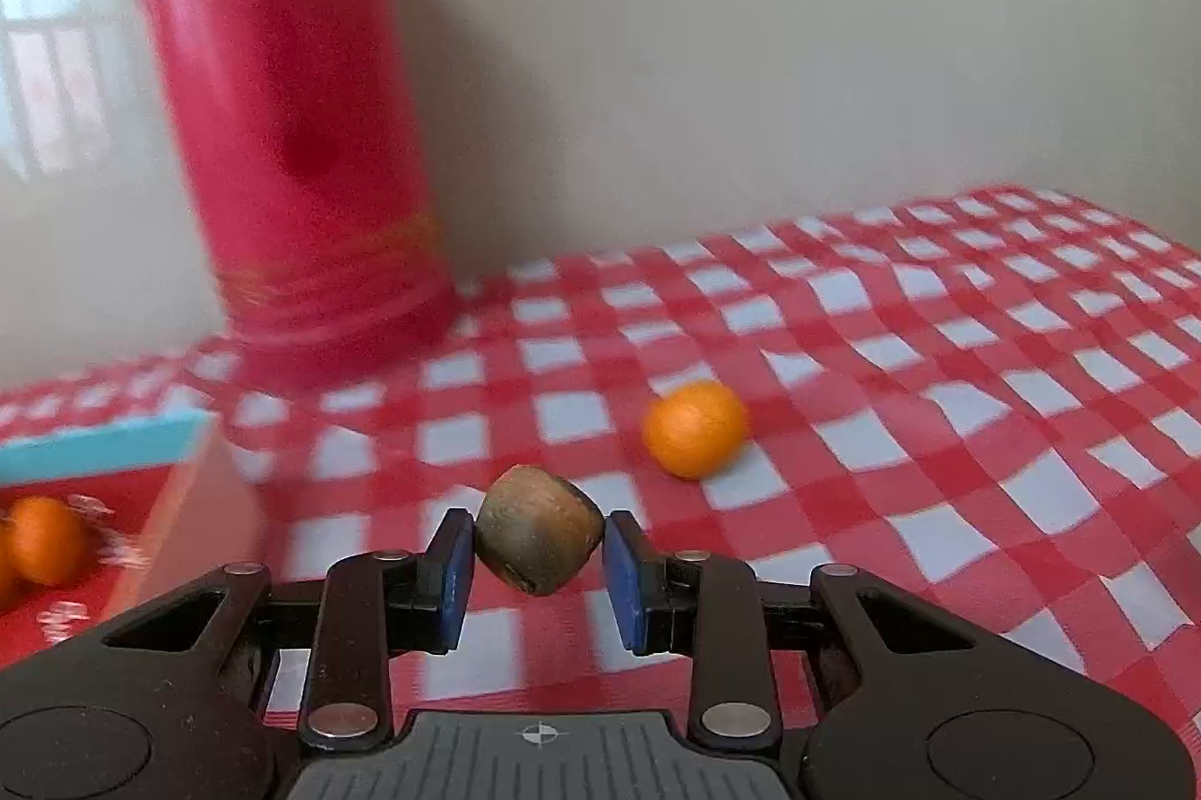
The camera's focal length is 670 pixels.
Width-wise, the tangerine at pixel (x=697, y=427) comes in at 4 centimetres.
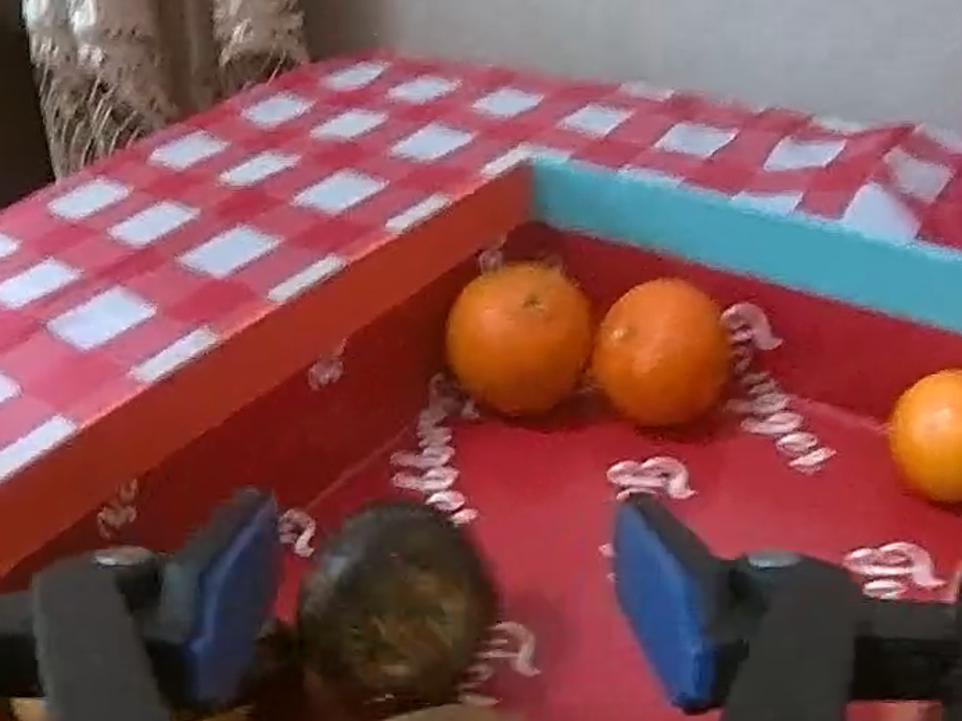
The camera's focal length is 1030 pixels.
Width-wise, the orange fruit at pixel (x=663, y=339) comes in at 4 centimetres.
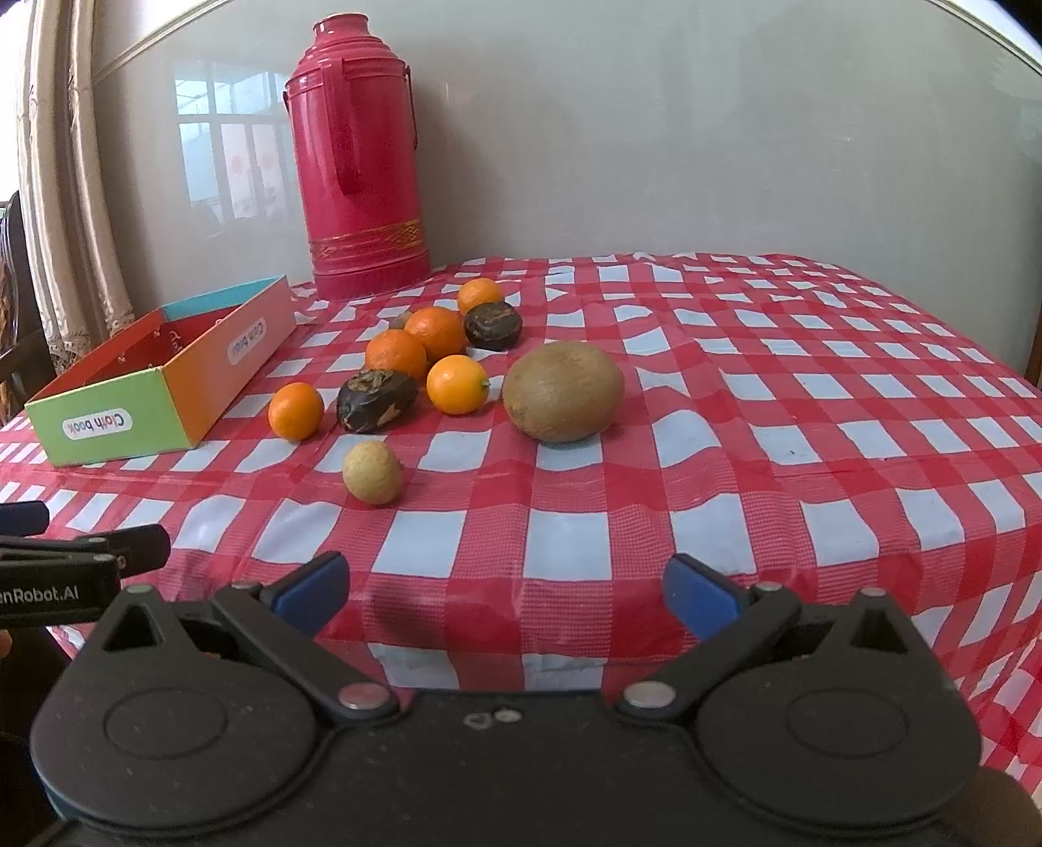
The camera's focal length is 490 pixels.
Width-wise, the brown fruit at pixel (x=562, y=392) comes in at 6 centimetres.
